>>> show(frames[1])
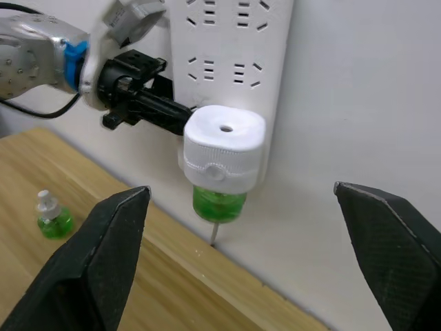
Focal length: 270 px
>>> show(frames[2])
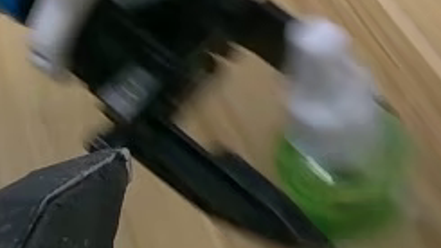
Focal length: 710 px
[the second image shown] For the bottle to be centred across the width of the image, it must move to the left.
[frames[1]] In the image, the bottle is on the left.
